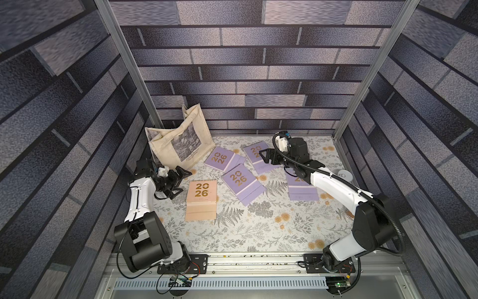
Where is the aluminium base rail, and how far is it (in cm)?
(205, 269), 74.4 cm
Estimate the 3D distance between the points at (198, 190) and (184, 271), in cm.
35.6
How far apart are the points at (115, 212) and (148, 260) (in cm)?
49.2
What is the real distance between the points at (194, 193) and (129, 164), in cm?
35.1
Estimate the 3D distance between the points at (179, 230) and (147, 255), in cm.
43.8
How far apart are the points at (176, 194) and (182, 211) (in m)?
0.150
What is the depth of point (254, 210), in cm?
90.8
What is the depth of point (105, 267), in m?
0.749
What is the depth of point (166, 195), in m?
0.764
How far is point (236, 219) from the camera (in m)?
0.878
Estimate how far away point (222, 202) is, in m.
0.937
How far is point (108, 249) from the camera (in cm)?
75.7
